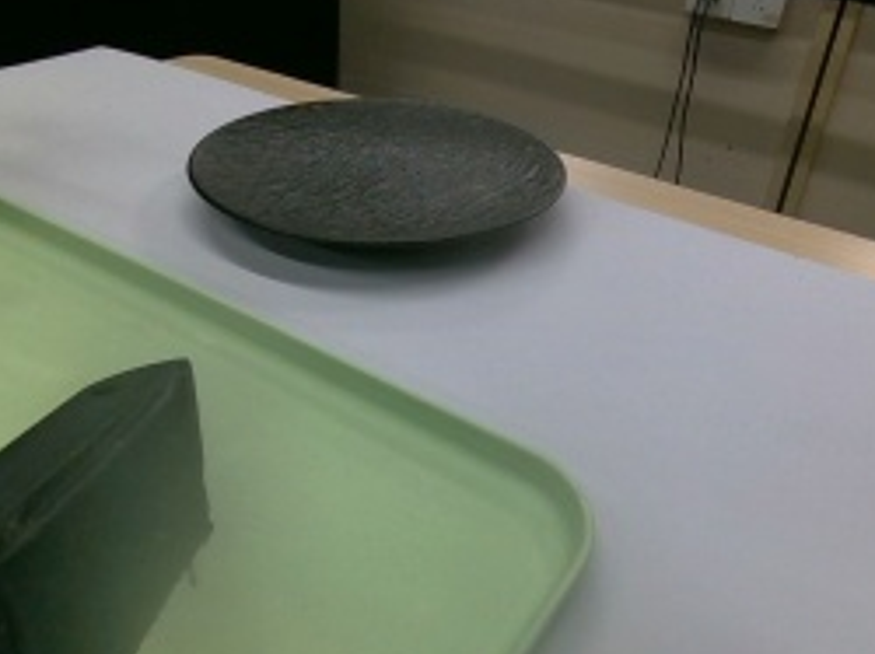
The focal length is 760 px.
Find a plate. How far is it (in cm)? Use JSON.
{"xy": [372, 176], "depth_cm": 44.7}
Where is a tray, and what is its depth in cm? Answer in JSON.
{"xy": [103, 354], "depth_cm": 29.4}
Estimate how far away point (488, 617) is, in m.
0.214
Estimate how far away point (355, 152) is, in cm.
46.8
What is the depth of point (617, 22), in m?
1.484
